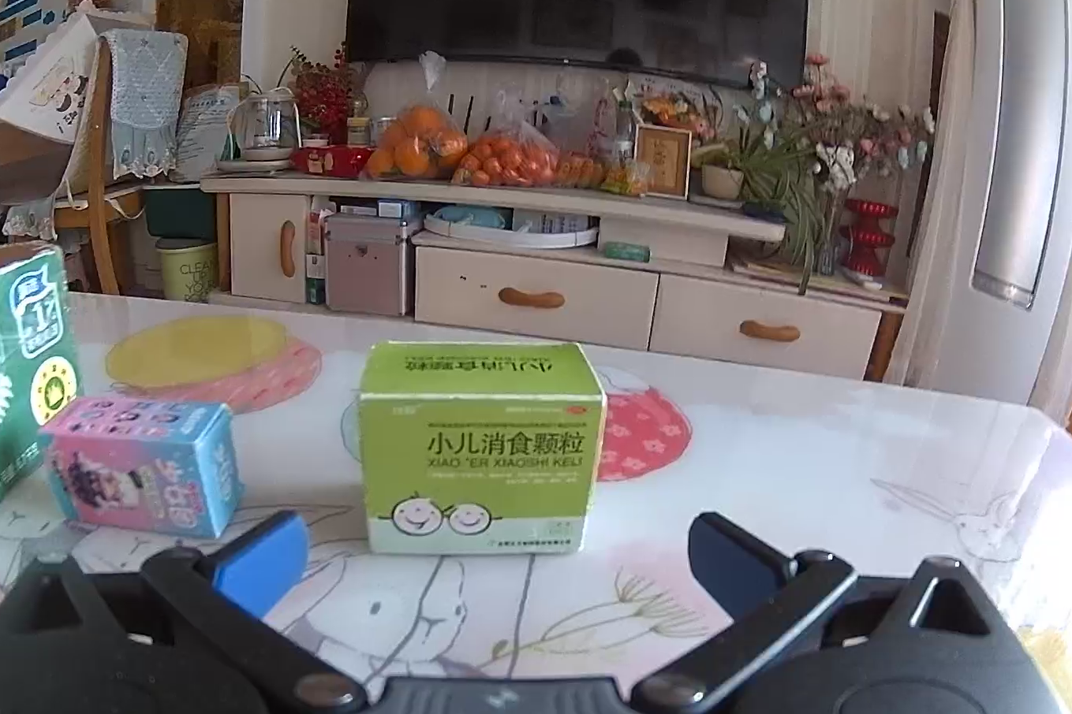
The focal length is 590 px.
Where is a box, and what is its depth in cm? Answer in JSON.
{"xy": [479, 440], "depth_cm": 18.7}
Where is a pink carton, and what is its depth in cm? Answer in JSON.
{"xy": [147, 465], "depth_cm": 18.7}
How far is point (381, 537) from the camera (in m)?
0.20
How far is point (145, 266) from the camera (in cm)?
168.2
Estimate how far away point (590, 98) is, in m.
1.31
